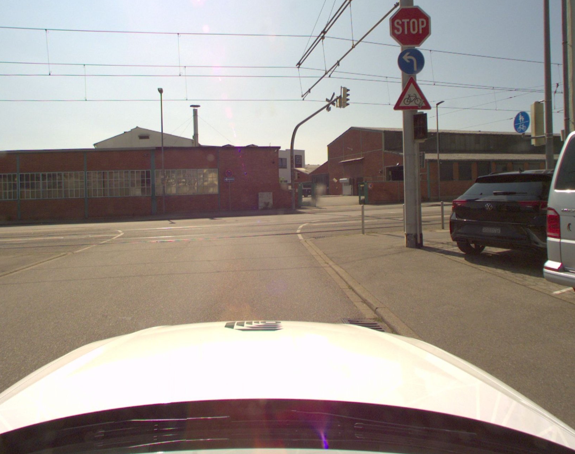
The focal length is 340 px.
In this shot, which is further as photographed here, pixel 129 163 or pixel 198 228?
pixel 129 163

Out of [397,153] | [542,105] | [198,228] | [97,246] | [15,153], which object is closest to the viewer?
[97,246]

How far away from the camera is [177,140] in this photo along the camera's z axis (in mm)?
40173

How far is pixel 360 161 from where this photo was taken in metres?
43.7

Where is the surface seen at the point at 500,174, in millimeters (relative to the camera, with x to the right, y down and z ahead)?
(3634, -929, 6364)

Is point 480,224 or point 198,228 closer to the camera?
point 480,224

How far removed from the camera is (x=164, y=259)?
23.5 ft

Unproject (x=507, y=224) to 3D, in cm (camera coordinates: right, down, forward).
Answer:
(338, -8, 581)

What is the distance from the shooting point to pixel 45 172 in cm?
2375

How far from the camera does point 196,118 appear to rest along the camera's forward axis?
2625 centimetres

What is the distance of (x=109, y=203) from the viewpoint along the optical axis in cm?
2483

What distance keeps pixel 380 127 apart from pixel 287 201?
2175 cm

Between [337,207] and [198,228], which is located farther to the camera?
[337,207]

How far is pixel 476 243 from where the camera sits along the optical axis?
7.15m

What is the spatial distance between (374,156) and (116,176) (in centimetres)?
2878

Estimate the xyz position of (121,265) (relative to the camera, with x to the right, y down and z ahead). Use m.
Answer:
(-3.33, 0.77, 6.62)

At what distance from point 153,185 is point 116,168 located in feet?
10.0

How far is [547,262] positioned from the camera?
13.1 ft

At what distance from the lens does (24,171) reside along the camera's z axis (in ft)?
77.2

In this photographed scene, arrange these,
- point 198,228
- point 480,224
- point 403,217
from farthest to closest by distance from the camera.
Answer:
point 403,217 → point 198,228 → point 480,224

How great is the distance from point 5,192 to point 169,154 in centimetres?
1258

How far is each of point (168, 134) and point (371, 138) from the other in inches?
967

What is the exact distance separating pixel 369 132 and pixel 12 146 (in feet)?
118
